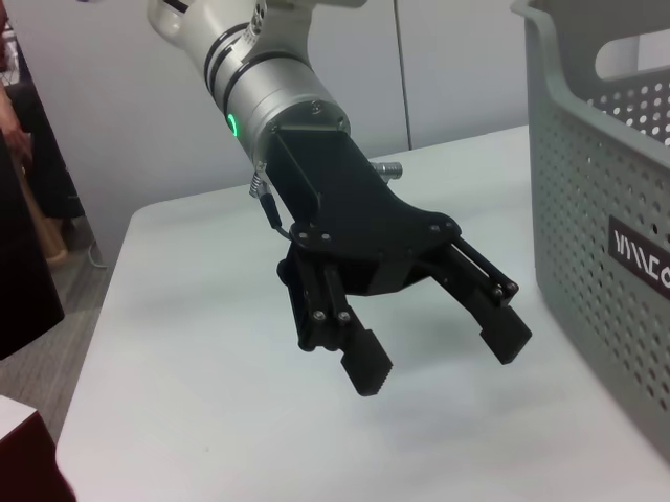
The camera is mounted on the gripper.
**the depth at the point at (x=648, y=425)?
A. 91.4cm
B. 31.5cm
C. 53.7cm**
B

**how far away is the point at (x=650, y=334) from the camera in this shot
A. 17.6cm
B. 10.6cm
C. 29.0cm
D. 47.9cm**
C

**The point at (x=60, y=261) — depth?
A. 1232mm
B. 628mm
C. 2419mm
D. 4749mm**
C

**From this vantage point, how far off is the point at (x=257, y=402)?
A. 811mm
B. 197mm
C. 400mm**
C

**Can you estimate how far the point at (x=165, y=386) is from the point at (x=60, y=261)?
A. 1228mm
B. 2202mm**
B

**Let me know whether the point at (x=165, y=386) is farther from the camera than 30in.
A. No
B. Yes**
A

